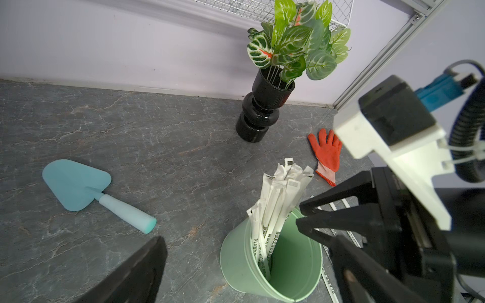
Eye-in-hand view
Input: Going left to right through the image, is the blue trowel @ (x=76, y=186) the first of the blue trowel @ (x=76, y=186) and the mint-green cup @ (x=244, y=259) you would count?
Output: yes
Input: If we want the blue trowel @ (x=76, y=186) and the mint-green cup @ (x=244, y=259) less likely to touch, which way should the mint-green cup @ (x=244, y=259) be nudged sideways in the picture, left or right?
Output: right
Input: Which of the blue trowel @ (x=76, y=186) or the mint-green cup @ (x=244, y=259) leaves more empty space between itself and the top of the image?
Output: the mint-green cup
